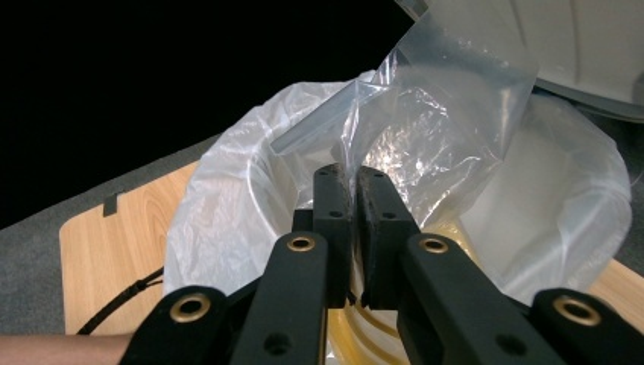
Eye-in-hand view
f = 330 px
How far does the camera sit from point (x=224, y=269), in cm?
It's roughly 18.1 cm from the lens.

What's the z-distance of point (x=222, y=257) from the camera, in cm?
Somewhere near 18.6 cm.

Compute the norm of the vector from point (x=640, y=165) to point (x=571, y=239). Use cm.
It's about 161.5 cm.

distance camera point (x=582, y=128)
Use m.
Depth: 0.202 m.

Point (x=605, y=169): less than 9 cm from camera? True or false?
False.

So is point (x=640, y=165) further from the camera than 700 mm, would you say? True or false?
True.

